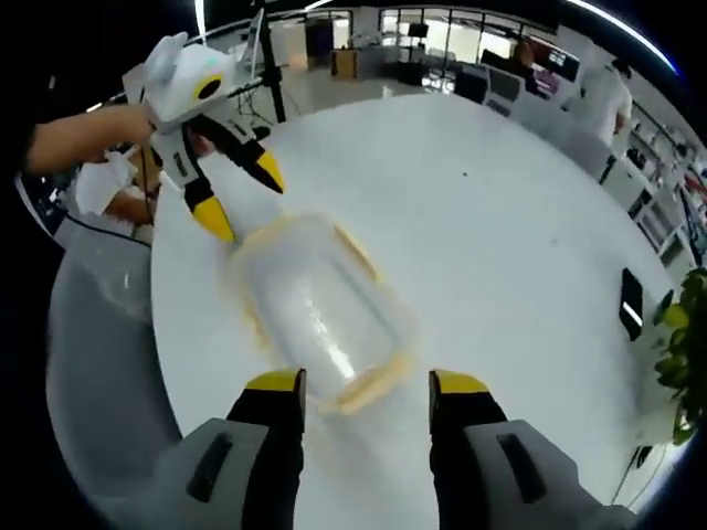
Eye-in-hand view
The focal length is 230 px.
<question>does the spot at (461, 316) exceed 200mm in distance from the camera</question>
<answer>yes</answer>
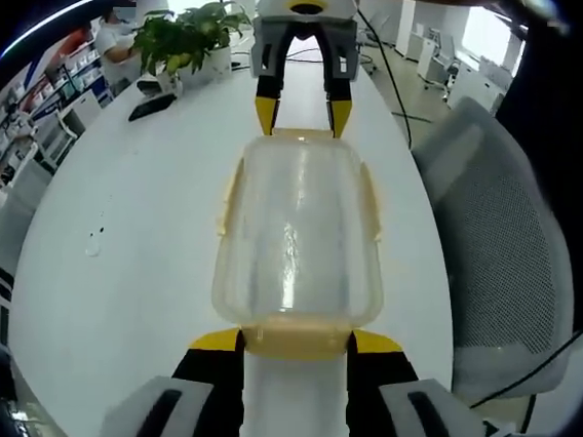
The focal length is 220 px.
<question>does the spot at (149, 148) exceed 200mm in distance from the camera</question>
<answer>yes</answer>
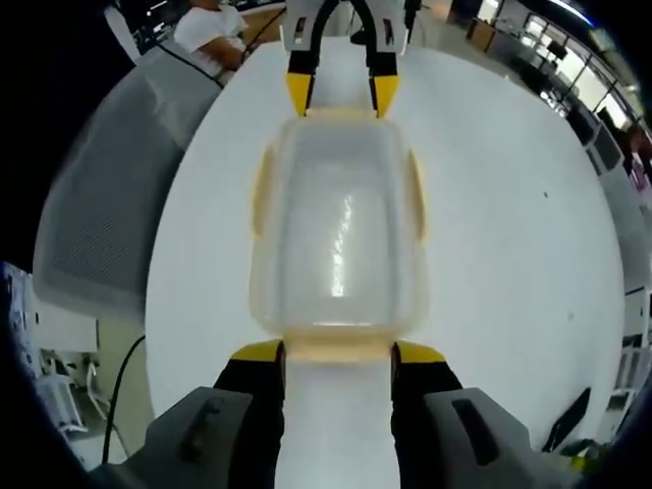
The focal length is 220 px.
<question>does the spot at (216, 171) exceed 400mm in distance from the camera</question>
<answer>no</answer>
